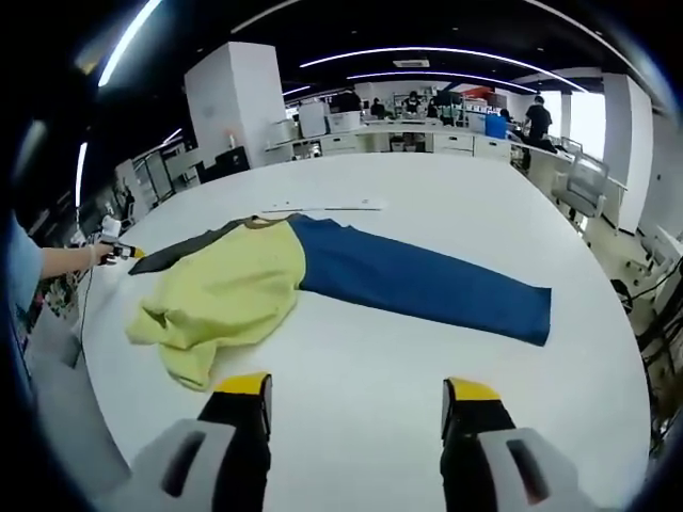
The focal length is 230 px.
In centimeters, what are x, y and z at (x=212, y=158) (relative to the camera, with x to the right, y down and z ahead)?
(-196.4, -161.8, 237.8)

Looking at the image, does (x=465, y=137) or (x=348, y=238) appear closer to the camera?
(x=348, y=238)

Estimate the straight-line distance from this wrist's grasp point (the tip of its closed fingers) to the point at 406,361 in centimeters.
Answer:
7.0

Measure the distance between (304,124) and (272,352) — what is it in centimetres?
252.5

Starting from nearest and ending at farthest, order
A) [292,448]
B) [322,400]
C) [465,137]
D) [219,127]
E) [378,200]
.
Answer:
[292,448] → [322,400] → [378,200] → [465,137] → [219,127]

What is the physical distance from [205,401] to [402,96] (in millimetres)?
6552

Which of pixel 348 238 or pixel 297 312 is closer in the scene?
pixel 297 312

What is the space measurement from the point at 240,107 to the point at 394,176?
2.628 m

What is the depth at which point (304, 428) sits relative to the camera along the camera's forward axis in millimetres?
147

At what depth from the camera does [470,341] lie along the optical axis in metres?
0.187

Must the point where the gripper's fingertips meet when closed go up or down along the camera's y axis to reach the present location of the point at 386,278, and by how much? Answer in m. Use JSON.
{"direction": "up", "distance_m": 0.050}

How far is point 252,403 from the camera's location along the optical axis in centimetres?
7.4

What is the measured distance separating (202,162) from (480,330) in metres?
3.690

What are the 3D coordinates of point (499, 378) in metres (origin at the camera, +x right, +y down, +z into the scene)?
(0.128, 0.091, 0.152)

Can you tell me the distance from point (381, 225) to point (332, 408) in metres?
0.290

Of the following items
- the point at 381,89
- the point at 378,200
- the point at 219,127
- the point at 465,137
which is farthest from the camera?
the point at 381,89

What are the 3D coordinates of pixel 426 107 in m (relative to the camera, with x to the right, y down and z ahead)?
(1.809, -4.192, 4.284)

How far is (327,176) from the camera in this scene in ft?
2.157

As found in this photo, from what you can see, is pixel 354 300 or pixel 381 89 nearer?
pixel 354 300

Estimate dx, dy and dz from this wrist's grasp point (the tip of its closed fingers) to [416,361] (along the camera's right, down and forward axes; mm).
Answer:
(44, 21, 56)

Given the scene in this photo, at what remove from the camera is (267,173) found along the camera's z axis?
0.896m

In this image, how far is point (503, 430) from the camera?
52mm

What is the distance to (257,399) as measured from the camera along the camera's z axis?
77 millimetres

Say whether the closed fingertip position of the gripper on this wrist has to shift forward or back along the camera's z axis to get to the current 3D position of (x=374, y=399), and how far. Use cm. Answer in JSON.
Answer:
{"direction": "forward", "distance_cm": 3.5}

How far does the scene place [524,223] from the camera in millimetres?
332

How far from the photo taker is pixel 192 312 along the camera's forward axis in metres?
0.209

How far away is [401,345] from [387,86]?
652.6 centimetres
